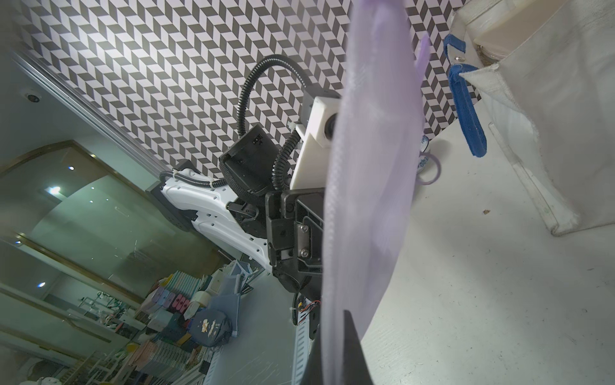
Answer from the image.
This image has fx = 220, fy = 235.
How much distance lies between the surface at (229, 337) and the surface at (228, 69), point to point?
71.1 centimetres
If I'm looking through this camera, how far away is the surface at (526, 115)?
20.2 centimetres
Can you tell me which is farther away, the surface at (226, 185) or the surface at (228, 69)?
the surface at (228, 69)
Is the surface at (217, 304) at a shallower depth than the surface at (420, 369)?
no
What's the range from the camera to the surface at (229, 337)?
65.3 centimetres
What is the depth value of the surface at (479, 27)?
36.7 centimetres
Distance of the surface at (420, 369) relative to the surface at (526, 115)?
30.1 centimetres
